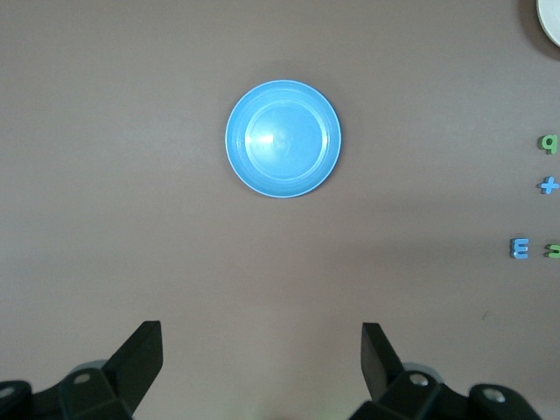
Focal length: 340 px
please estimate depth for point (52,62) Around 61 cm.
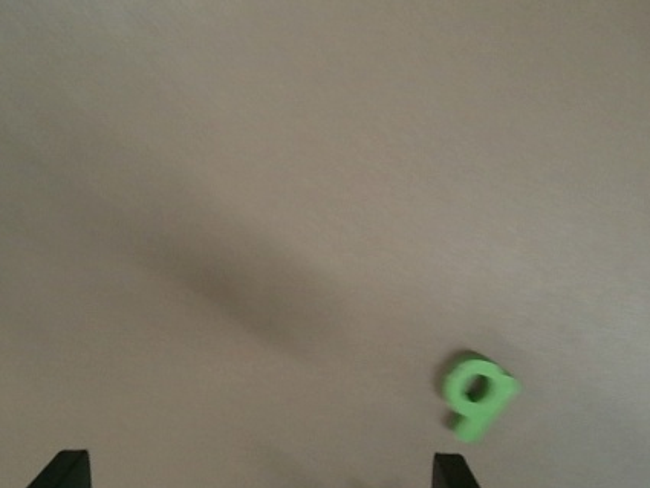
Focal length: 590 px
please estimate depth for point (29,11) Around 21 cm.
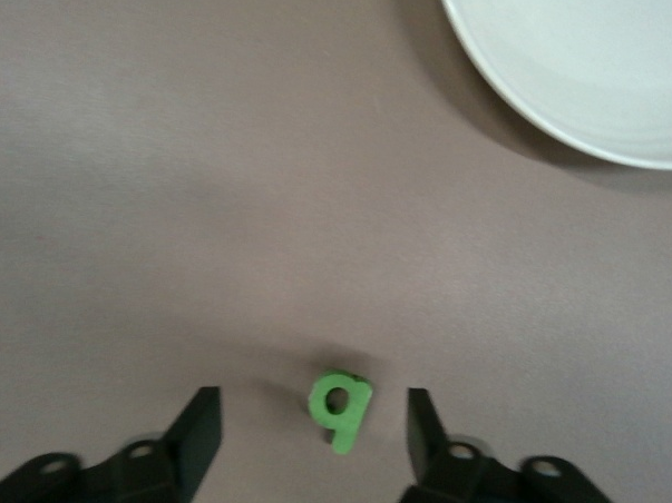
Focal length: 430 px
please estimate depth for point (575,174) Around 19 cm.
